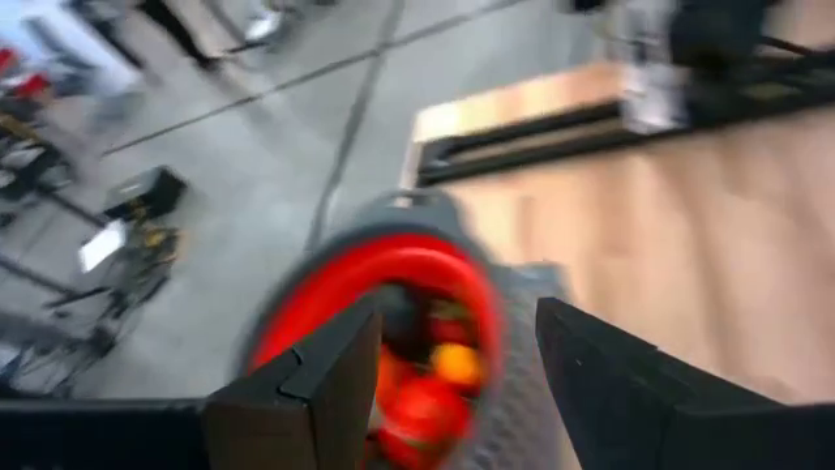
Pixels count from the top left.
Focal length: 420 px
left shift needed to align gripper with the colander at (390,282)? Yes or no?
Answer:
yes
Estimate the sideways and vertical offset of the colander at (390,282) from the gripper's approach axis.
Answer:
3.3 cm to the left, then 7.8 cm down.
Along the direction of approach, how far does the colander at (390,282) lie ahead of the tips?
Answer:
17.8 cm.
